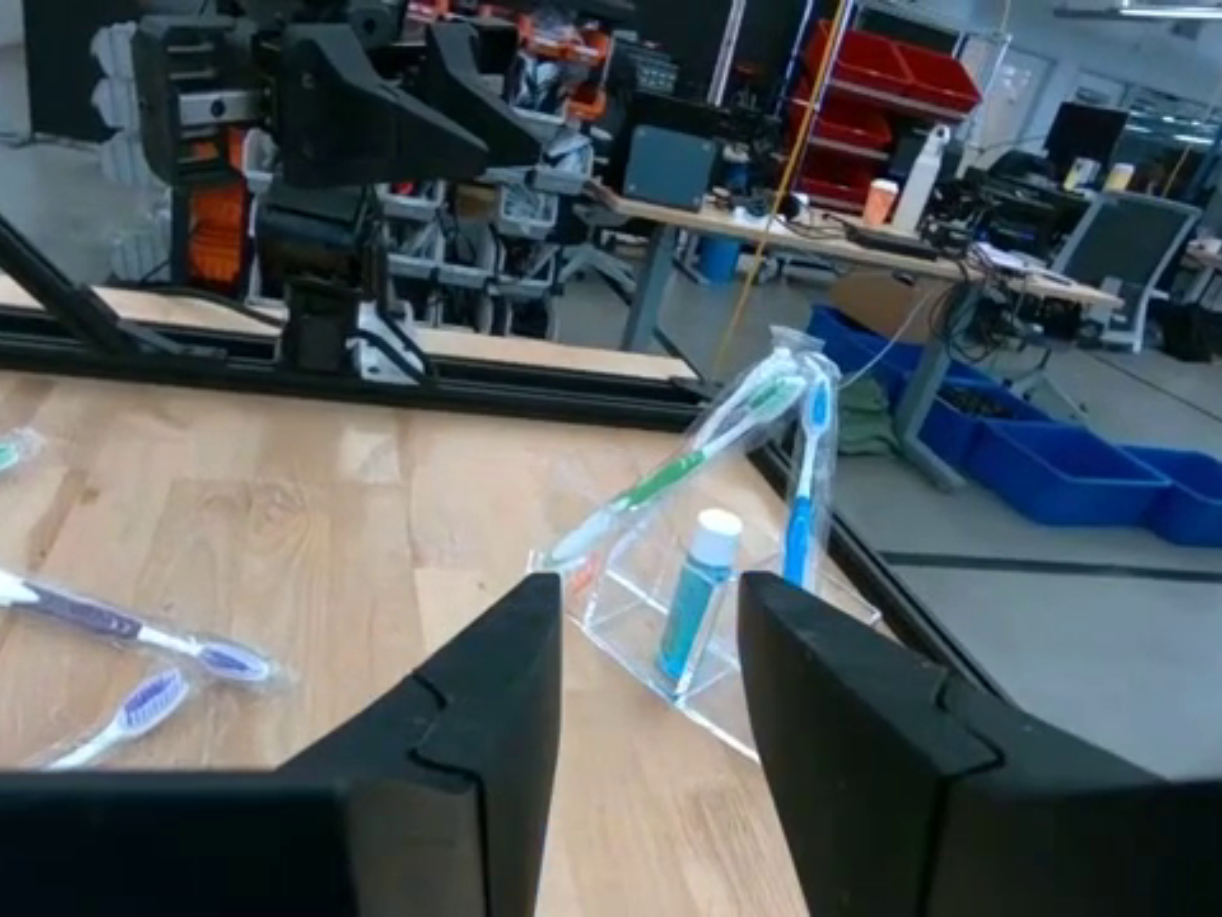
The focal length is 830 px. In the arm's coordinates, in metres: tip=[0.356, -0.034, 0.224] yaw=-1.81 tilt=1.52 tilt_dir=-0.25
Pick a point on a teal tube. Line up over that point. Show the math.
Teal tube: at (698, 592)
Where the gripper would land: below the image
Gap right in the image ≈ 0.082 m
Gap up in the image ≈ 0.252 m
Image right, in the arm's axes = (cos(yaw), sin(yaw)) = (cos(-1.81), sin(-1.81)) = (-0.237, -0.972)
Image up, in the arm's axes = (-sin(yaw), cos(yaw)) = (0.972, -0.237)
Move = gap right × image right + gap up × image up = 0.082 × (-0.237, -0.972) + 0.252 × (0.972, -0.237) = (0.226, -0.139) m
Goal = tip + move = (0.356, -0.034) + (0.226, -0.139) = (0.582, -0.173) m
Distance to move = √(0.226² + (-0.139)²) = 0.265 m
Lined up already (within 0.02 m)? 0.265 ≥ 0.02, so no
